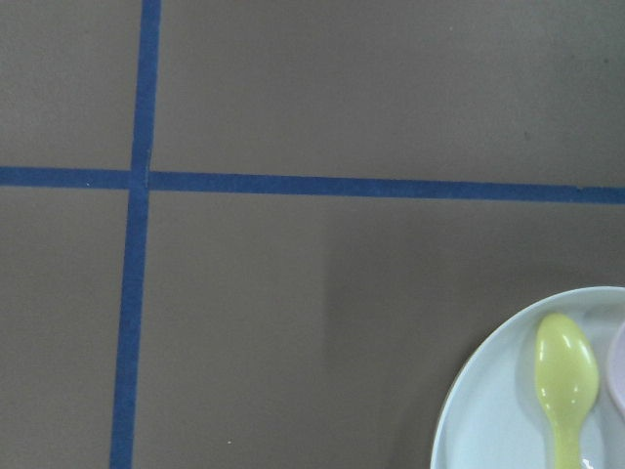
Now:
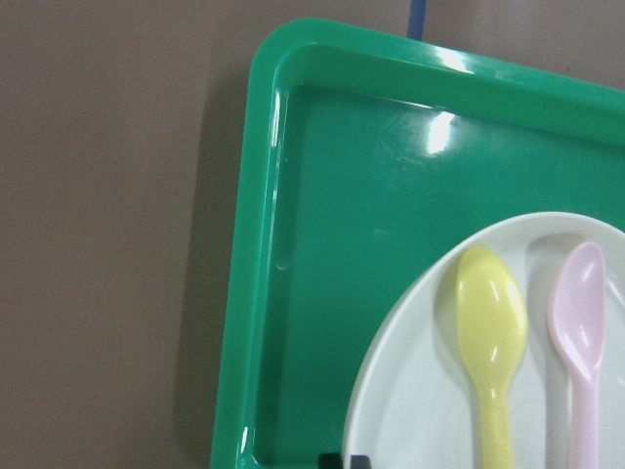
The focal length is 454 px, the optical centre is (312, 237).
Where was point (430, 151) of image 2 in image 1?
out of view
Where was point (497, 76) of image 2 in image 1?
out of view
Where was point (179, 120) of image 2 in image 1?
out of view
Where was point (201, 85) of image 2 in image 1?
out of view
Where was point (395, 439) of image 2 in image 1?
out of view
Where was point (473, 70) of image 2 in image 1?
out of view
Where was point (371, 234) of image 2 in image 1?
out of view
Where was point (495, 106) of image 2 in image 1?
out of view
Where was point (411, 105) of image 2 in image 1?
out of view
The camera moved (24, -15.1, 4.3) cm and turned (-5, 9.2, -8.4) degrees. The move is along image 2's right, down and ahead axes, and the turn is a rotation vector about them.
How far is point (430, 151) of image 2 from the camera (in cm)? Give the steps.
In image 1: out of view, so can't triangulate
Depth by eye: about 27.9 cm
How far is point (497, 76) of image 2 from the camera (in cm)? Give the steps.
In image 1: out of view, so can't triangulate
Depth by eye: about 25.2 cm
